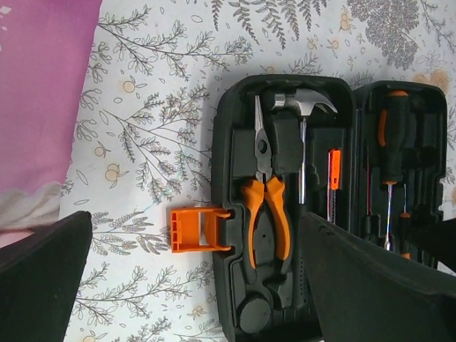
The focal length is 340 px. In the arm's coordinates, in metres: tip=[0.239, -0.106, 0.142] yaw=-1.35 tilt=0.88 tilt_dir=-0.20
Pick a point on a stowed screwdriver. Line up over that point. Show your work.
Stowed screwdriver: pixel (395, 113)
Going straight down, the gripper lands at: (121, 184)
Error right in the picture ≈ 0.271 m
Error up in the picture ≈ 0.062 m
Picture right, in the arm's axes = (cos(yaw), sin(yaw)) = (cos(-1.35), sin(-1.35)) = (0.219, -0.976)
Picture up, in the arm's axes = (-sin(yaw), cos(yaw)) = (0.976, 0.219)
Move = error right × picture right + error up × picture up = 0.271 × (0.219, -0.976) + 0.062 × (0.976, 0.219) = (0.120, -0.251) m
New position = tip + move = (0.239, -0.106) + (0.120, -0.251) = (0.359, -0.357) m
Distance to move = √(0.120² + (-0.251)²) = 0.278 m
Already lined up (within 0.02 m)? 0.278 ≥ 0.02, so no
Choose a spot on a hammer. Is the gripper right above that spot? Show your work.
Hammer: pixel (304, 100)
Going straight down, the gripper lands at: (121, 184)
Error right in the picture ≈ 0.159 m
Error up in the picture ≈ 0.071 m
Picture right, in the arm's axes = (cos(yaw), sin(yaw)) = (cos(-1.35), sin(-1.35)) = (0.219, -0.976)
Picture up, in the arm's axes = (-sin(yaw), cos(yaw)) = (0.976, 0.219)
Move = error right × picture right + error up × picture up = 0.159 × (0.219, -0.976) + 0.071 × (0.976, 0.219) = (0.104, -0.140) m
New position = tip + move = (0.239, -0.106) + (0.104, -0.140) = (0.343, -0.246) m
Distance to move = √(0.104² + (-0.140)²) = 0.174 m
Lined up (within 0.02 m)? 0.174 ≥ 0.02, so no
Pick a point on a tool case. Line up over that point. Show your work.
Tool case: pixel (265, 307)
Going straight down, the gripper lands at: (121, 184)
Error right in the picture ≈ 0.126 m
Error up in the picture ≈ -0.119 m
Picture right, in the arm's axes = (cos(yaw), sin(yaw)) = (cos(-1.35), sin(-1.35)) = (0.219, -0.976)
Picture up, in the arm's axes = (-sin(yaw), cos(yaw)) = (0.976, 0.219)
Move = error right × picture right + error up × picture up = 0.126 × (0.219, -0.976) + (-0.119) × (0.976, 0.219) = (-0.089, -0.149) m
New position = tip + move = (0.239, -0.106) + (-0.089, -0.149) = (0.150, -0.255) m
Distance to move = √((-0.089)² + (-0.149)²) = 0.174 m
Already lined up (within 0.02 m)? 0.174 ≥ 0.02, so no
